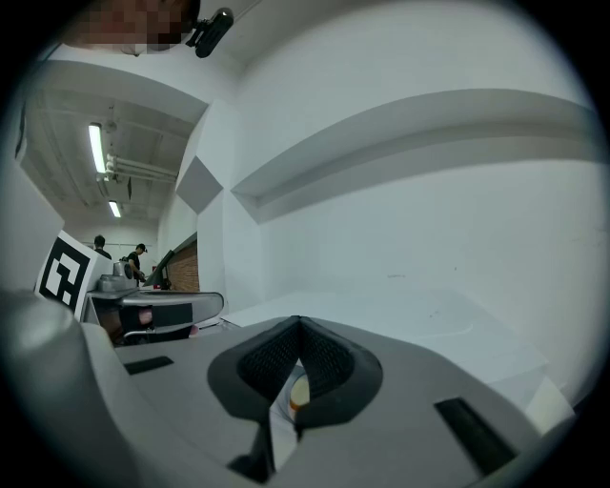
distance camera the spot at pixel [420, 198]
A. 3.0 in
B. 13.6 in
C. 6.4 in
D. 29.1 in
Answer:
B.
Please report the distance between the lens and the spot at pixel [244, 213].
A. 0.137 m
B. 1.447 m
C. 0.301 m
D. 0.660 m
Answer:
D.
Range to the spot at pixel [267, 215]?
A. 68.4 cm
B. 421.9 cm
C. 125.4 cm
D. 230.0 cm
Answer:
A.
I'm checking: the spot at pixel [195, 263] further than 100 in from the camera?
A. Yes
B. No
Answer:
B.
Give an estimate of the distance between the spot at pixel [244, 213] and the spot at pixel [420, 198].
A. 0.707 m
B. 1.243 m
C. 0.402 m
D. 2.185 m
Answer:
A.
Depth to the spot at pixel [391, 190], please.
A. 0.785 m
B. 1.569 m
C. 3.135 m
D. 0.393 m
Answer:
D.
